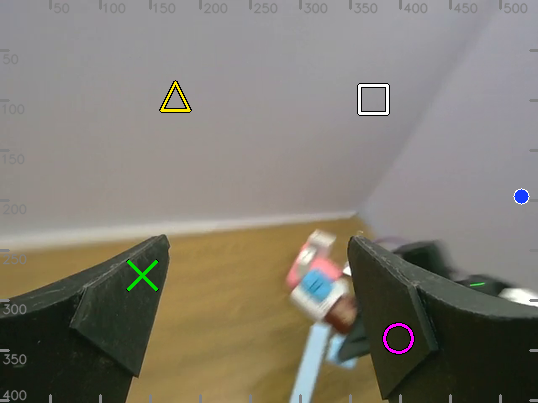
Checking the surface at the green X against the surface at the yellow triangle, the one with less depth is the surface at the green X.
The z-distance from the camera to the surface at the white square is seven hundred eighty-six millimetres.
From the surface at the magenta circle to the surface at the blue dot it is eight hundred forty-four millimetres.
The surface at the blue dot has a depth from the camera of seven hundred forty-four millimetres.
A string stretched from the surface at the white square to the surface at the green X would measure seven hundred seventy-eight millimetres.
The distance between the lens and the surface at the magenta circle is ninety-five millimetres.
